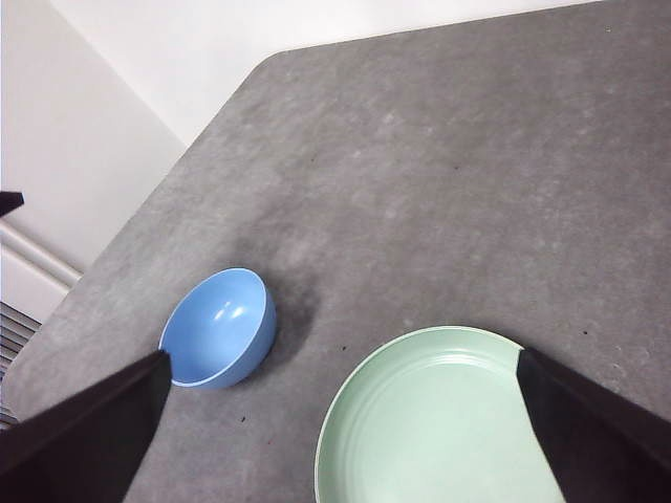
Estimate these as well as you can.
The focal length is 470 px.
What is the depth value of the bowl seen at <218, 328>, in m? 0.541 meters
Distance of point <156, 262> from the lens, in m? 0.715 meters
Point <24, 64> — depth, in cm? 120.4 centimeters
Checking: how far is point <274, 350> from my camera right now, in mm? 502 millimeters
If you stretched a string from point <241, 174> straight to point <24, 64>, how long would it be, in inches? 34.1 inches
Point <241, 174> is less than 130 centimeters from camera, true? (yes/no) yes
